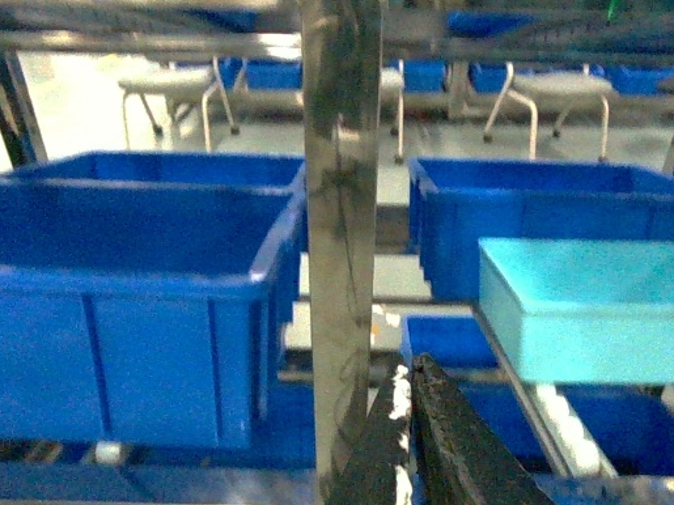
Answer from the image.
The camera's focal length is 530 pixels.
Which object, point (357, 309) or point (62, 368), has more distance to the camera?
Answer:
Point (62, 368).
Estimate the distance from the camera to point (495, 268). Give it in cm. No need to be exact. Don't use digits.
Answer:
Sixty-seven centimetres.
Is point (73, 370) further back in the scene than point (397, 378)? True or false?
Answer:
True.
Point (233, 370) is less than 30 centimetres from camera, true? True or false?
Answer:
False.
What depth would a depth sensor at the camera report for point (49, 399) (cm)? No need to be exact. Don't use digits.
Answer:
Forty-seven centimetres.
